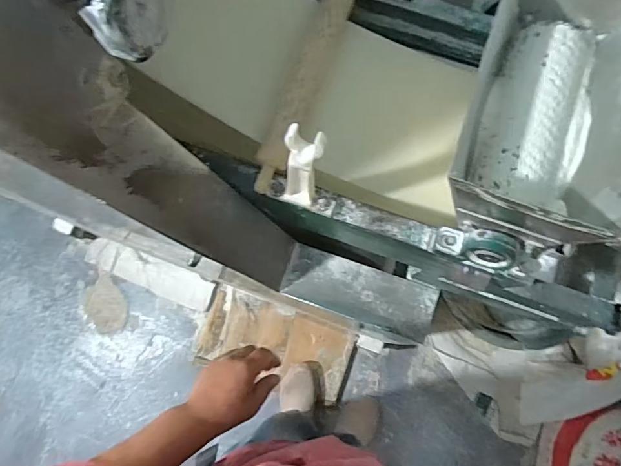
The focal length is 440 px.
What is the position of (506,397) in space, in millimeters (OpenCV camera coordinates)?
(545, 459, 1216)

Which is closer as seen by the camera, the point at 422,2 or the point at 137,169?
the point at 137,169

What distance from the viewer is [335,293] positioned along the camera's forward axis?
761mm

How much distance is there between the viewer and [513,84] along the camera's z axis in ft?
1.795

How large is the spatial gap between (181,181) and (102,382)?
1.001m

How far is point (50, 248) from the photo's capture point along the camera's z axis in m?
1.319

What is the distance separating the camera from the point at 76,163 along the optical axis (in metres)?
0.400

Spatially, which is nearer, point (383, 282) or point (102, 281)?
point (383, 282)

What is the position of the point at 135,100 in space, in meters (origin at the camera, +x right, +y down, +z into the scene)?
(-0.224, -0.169, 0.559)

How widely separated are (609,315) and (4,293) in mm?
1504

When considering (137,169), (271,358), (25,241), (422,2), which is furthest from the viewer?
(25,241)

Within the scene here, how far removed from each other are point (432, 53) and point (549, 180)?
31.2 centimetres

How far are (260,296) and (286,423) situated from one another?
1.746 feet

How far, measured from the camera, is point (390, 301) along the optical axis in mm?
755

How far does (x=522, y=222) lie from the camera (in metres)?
0.521

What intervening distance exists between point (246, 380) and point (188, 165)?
0.260 metres

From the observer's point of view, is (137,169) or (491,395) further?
(491,395)

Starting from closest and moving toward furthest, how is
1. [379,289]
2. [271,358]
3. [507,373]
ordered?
[271,358] → [379,289] → [507,373]

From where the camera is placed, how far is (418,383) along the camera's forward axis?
1.252 m

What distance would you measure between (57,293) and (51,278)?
5.0 cm

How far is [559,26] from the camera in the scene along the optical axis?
54.1 cm

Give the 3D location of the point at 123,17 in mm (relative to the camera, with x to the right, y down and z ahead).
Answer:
(-133, -153, 311)

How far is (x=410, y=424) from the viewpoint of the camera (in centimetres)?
123.5
